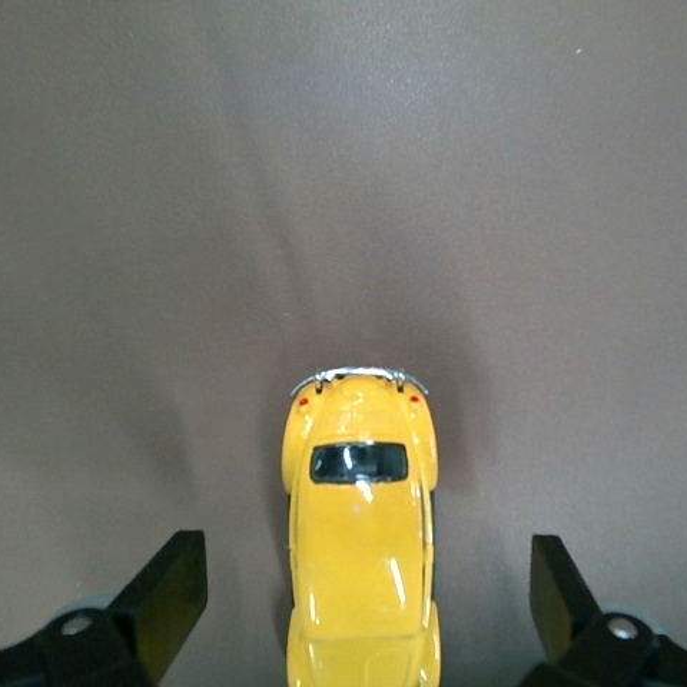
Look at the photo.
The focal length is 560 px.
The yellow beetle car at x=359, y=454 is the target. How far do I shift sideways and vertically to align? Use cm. 0.2 to the left / 3.3 up
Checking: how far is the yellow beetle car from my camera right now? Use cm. 14.4
